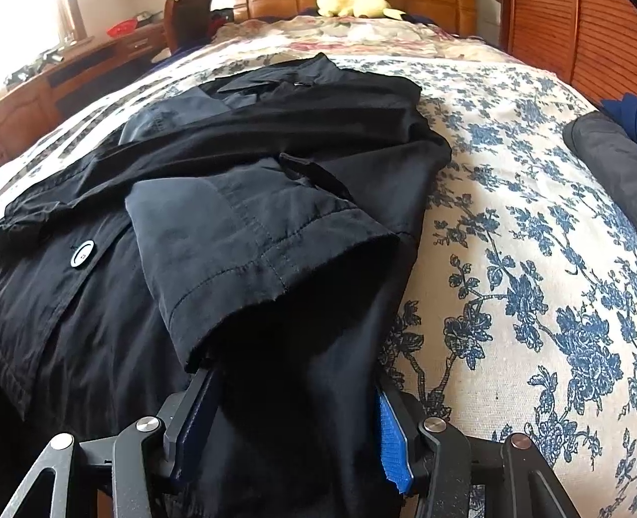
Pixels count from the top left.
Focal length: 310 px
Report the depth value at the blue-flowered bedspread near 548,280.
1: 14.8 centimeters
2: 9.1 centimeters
1: 14.8 centimeters
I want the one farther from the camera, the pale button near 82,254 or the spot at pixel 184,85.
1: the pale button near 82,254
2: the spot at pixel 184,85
2: the spot at pixel 184,85
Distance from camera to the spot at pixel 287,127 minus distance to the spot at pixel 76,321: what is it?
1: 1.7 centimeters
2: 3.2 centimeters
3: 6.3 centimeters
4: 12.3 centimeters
4: 12.3 centimeters
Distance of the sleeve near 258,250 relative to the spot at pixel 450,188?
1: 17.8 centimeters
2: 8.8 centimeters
1: 17.8 centimeters
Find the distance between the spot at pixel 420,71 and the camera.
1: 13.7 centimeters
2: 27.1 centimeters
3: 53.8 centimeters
3: 53.8 centimeters
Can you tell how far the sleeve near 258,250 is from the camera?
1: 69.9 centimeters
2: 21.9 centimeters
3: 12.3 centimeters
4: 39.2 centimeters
3: 12.3 centimeters
